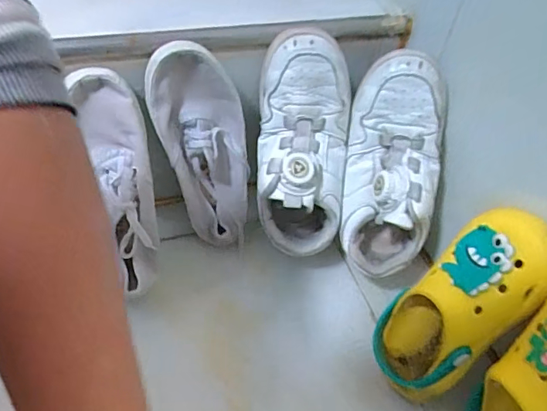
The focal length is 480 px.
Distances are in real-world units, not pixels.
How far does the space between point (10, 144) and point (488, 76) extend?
0.390 m

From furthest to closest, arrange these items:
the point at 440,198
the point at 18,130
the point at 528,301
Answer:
1. the point at 440,198
2. the point at 528,301
3. the point at 18,130

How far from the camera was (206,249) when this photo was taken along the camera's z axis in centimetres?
49.3

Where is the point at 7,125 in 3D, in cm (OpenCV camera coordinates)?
(-9.1, -2.7, 16.5)

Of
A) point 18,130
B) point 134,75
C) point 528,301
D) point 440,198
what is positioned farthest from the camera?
point 440,198

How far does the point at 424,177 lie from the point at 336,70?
11.9cm

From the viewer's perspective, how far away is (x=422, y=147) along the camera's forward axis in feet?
1.372

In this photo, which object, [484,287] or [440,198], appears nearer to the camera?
[484,287]

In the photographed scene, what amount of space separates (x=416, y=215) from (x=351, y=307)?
0.117 meters

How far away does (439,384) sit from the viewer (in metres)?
0.379

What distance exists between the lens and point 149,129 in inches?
16.08

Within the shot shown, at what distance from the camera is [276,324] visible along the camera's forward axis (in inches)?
17.71

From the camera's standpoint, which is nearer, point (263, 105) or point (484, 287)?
point (484, 287)

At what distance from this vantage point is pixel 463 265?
37.0cm

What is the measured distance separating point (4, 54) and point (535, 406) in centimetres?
36.0

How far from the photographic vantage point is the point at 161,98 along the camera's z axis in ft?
1.335

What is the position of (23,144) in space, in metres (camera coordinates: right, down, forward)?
(-0.088, -0.022, 0.171)

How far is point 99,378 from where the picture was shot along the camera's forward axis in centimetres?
18.8

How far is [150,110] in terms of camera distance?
0.406 meters

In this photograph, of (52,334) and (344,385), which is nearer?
(52,334)

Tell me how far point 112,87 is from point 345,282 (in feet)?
0.928

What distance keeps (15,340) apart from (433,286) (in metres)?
0.287

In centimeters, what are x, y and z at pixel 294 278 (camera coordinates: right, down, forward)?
(2.1, 7.3, 48.4)
